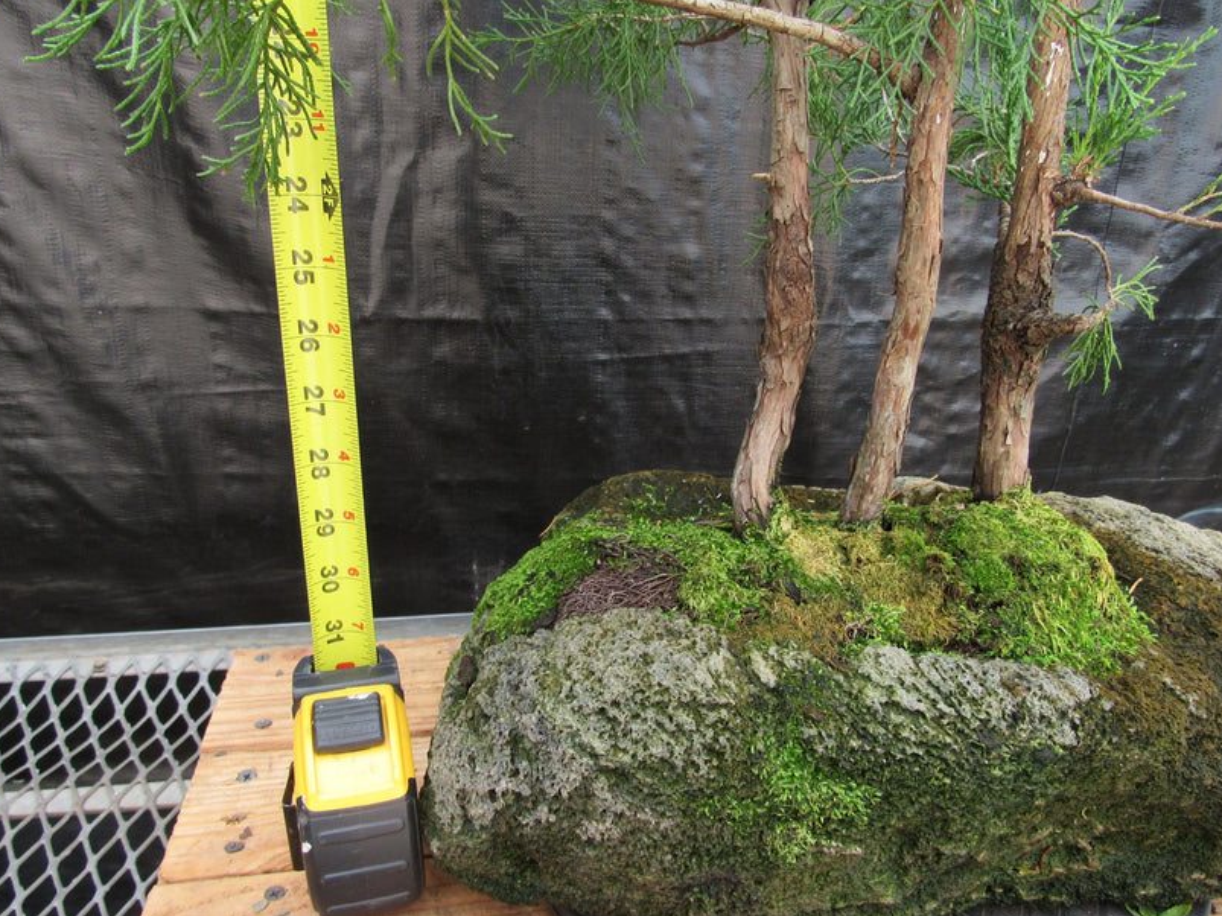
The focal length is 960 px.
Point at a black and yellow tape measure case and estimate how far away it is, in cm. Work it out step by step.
Position in the image: (355, 790)
Opposite edges: (346, 671), (364, 915)
Size in the image = √((364 − 346)² + (915 − 671)²) = 245 px
True size ≈ 8.7 cm
Distance from the camera = focal length × true size / size in the image = 960 × 8.7 / 245 = 34.1 cm
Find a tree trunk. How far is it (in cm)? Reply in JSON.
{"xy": [912, 262], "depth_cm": 39.3}
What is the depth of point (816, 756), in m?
0.332
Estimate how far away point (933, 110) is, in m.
0.370
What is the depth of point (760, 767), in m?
0.328
